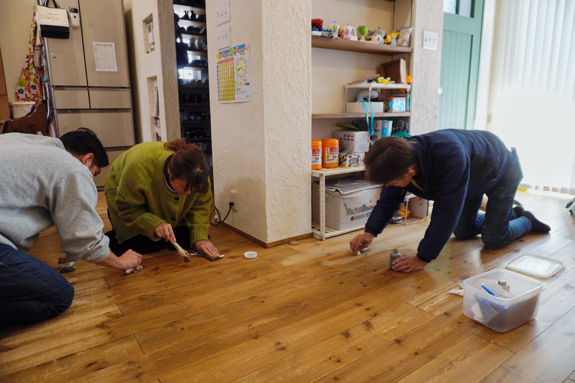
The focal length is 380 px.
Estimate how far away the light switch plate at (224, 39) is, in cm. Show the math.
Edges: (223, 27), (224, 48)
Actual size ≈ 14.0 cm
Size in pixels = √((224 - 223)² + (48 - 27)²) = 21 px
Depth = focal length × actual size / size in pixels = 380 × 14.0 / 21 = 253.3 cm
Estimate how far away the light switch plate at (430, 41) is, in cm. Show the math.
Edges: (430, 31), (430, 49)
Actual size ≈ 14.7 cm
Size in pixels = 49 - 31 = 18 px
Depth = focal length × actual size / size in pixels = 380 × 14.7 / 18 = 310.3 cm
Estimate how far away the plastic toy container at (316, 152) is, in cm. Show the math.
Edges: (316, 139), (316, 169)
Actual size ≈ 20.4 cm
Size in pixels = 169 - 139 = 30 px
Depth = focal length × actual size / size in pixels = 380 × 20.4 / 30 = 258.4 cm
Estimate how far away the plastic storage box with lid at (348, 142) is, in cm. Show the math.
Edges: (332, 137), (369, 139)
Actual size ≈ 27.2 cm
Size in pixels = √((369 - 332)² + (139 - 137)²) = 37 px
Depth = focal length × actual size / size in pixels = 380 × 27.2 / 37 = 279.4 cm
